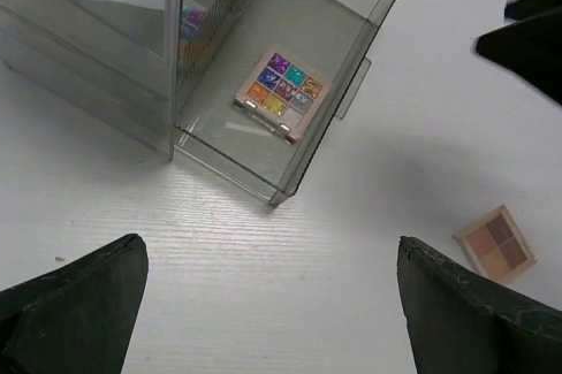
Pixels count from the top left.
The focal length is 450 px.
Of the brown four-pan eyeshadow palette at <493, 243> or the glittery multicoloured palette at <283, 92>, which would a left-moving sweep hit last? Format: JSON
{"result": "the glittery multicoloured palette"}

Would you be wrong to say the brown four-pan eyeshadow palette at <493, 243> is in neither the centre nor the right of the picture? Format: JSON
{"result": "yes"}

If y grows downward from the top of the photo, does the glittery multicoloured palette at <283, 92> have a smaller y than the brown four-pan eyeshadow palette at <493, 243>? Format: JSON
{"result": "yes"}

